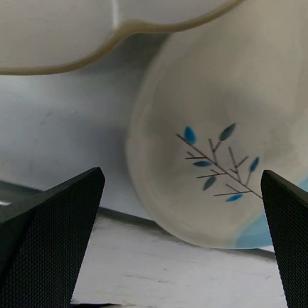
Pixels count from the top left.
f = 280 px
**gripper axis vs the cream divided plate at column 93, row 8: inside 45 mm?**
no

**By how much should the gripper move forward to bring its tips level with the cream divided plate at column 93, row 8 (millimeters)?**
The cream divided plate at column 93, row 8: 11 mm.

